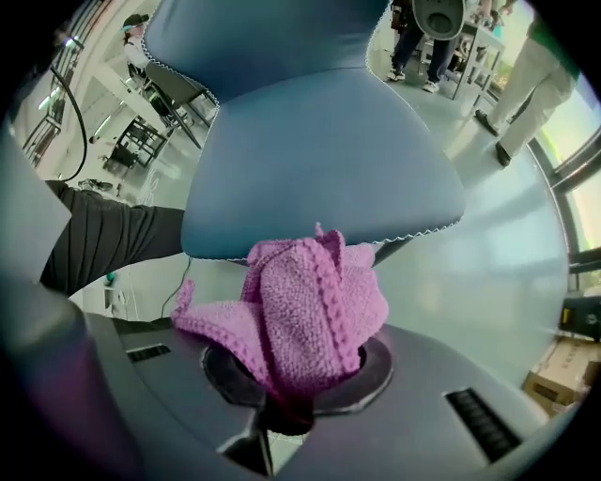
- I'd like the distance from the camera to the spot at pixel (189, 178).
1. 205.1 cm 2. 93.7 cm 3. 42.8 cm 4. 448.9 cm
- 2
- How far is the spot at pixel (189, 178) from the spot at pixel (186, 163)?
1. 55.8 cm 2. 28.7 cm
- 2
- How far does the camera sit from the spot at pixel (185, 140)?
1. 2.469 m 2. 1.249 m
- 2
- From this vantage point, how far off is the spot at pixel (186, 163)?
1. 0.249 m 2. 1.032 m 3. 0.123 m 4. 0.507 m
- 2
